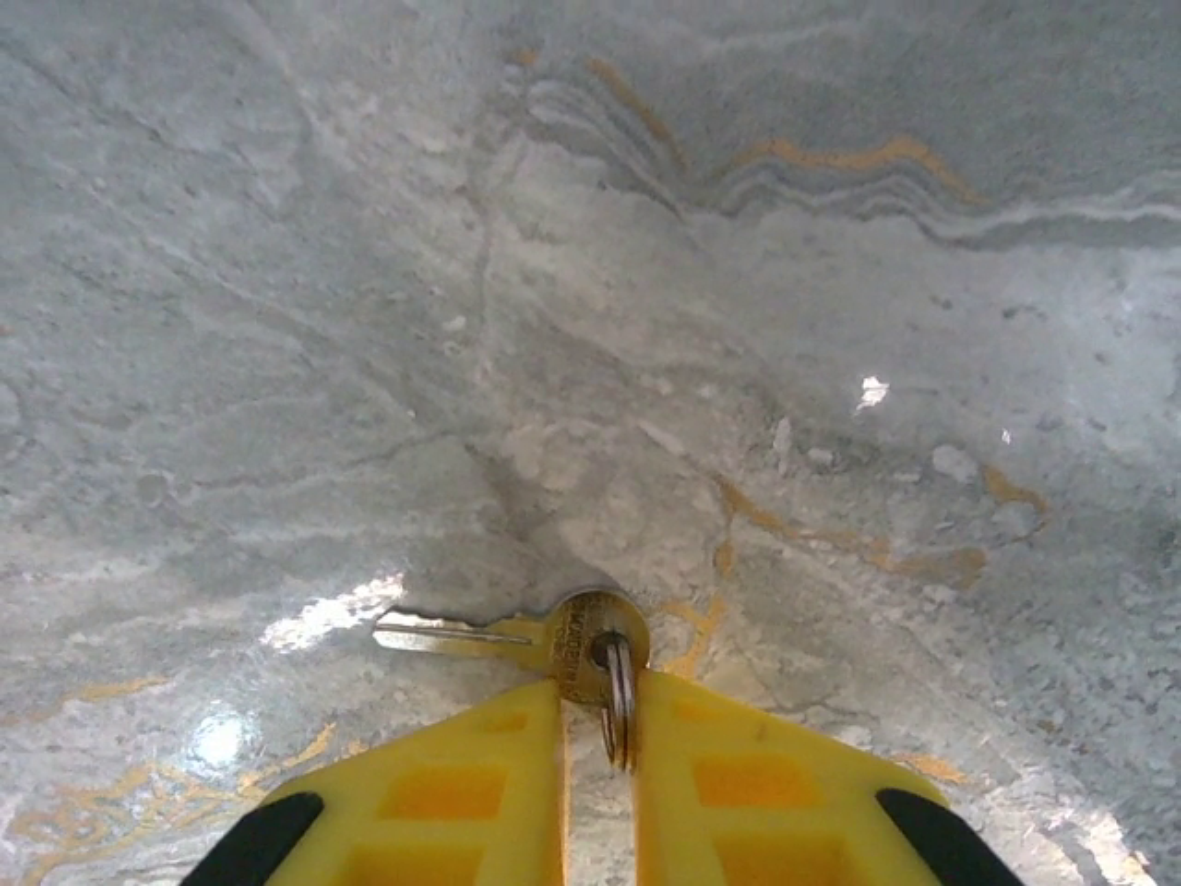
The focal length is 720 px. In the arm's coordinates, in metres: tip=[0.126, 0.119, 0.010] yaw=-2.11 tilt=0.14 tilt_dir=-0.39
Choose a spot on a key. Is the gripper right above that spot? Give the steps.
Key: at (572, 645)
Going straight down, the gripper lands at: (601, 715)
Error right in the picture ≈ -0.003 m
Error up in the picture ≈ 0.011 m
Picture right, in the arm's axes = (cos(yaw), sin(yaw)) = (cos(-2.11), sin(-2.11)) = (-0.513, -0.858)
Picture up, in the arm's axes = (-sin(yaw), cos(yaw)) = (0.858, -0.513)
Move = error right * picture right + error up * picture up = -0.003 * (-0.513, -0.858) + 0.011 * (0.858, -0.513) = (0.011, -0.003) m
New position = tip + move = (0.126, 0.119) + (0.011, -0.003) = (0.137, 0.116) m
Distance to move = sqrt(0.011^2 + (-0.003)^2) = 0.011 m
Lined up (within 0.02 m)? 0.011 < 0.02, so yes
